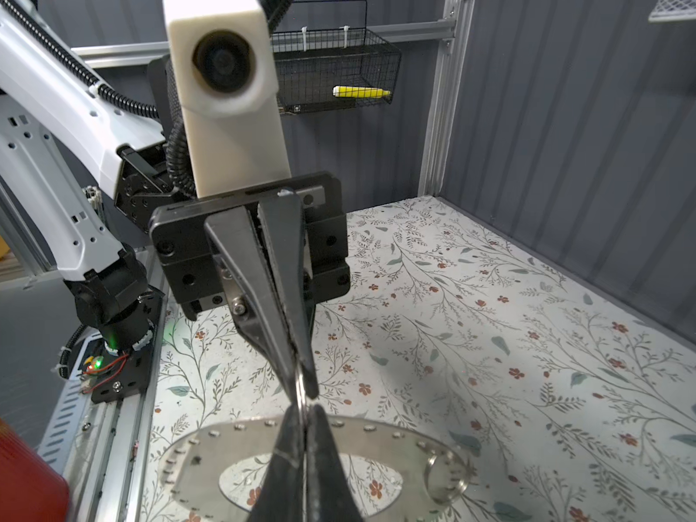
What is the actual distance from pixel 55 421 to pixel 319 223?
0.451m

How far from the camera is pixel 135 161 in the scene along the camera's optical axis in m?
0.215

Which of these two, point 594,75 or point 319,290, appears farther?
point 594,75

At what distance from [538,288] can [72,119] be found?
0.677m

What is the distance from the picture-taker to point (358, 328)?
0.476m

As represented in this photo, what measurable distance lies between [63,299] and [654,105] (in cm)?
102.4

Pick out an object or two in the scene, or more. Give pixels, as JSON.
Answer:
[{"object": "keyring", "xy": [359, 436]}]

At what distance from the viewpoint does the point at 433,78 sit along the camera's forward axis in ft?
2.492

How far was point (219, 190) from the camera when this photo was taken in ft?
0.485

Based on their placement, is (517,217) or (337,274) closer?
(337,274)

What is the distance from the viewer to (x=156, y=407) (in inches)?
14.03

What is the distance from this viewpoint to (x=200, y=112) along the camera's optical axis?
0.100 m

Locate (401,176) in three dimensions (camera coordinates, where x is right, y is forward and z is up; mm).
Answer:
(147, 869, 229)

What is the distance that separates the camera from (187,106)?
0.322 ft

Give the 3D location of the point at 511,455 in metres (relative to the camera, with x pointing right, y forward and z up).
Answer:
(0.170, 0.345, -0.193)

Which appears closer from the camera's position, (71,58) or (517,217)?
(71,58)

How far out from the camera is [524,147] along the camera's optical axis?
651mm

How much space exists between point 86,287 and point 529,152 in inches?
31.41
